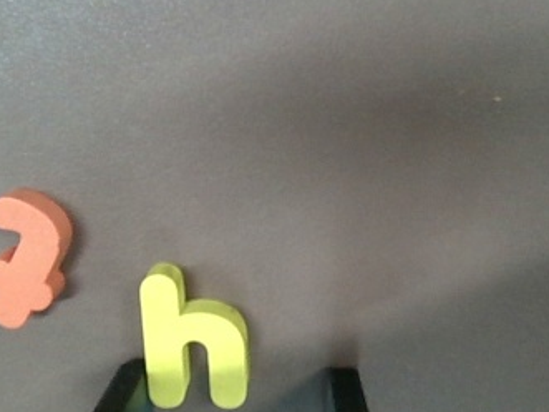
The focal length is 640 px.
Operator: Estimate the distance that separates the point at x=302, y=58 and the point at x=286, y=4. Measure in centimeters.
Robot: 1.2 centimeters
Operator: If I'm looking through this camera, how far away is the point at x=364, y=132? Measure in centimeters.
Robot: 14.0 centimeters
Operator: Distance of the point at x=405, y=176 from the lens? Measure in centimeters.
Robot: 14.2 centimeters
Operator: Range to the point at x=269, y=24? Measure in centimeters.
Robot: 13.4 centimeters
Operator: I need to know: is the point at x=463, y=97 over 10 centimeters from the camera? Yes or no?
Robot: yes
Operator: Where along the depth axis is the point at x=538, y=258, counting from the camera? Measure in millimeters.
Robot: 145 millimeters
